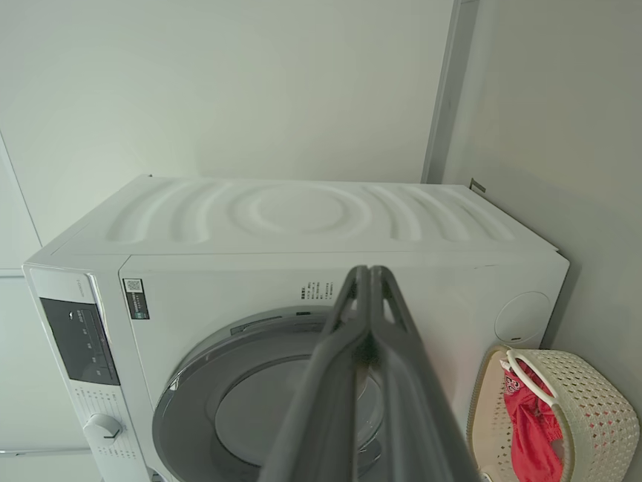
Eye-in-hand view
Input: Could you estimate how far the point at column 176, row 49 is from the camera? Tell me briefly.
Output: I'd say 89.1cm.
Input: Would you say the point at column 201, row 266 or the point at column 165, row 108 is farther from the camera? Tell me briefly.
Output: That's the point at column 165, row 108.
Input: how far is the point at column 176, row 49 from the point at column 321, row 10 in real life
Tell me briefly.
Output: roughly 34.1cm
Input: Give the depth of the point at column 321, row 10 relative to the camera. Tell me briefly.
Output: Maybe 86.0cm.
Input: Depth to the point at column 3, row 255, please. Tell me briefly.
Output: 103.5cm, roughly.
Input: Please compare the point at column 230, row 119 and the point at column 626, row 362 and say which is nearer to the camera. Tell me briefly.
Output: the point at column 626, row 362
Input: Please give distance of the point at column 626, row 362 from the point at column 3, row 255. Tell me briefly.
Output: Roughly 140.3cm.
